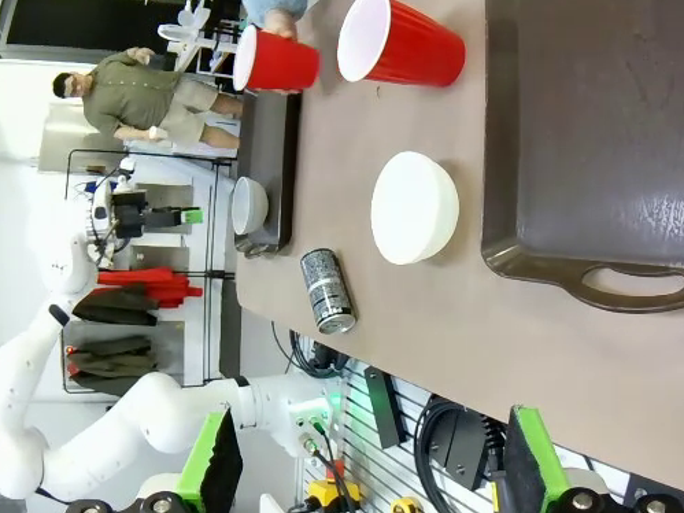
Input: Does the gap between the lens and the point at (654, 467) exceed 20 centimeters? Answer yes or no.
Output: yes
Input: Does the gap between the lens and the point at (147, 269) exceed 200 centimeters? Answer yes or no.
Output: yes
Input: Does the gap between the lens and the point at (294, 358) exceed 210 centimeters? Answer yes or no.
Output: no
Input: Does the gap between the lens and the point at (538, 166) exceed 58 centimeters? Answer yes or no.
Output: no
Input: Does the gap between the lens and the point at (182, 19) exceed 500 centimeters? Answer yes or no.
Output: no
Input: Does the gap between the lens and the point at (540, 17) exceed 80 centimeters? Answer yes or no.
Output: no
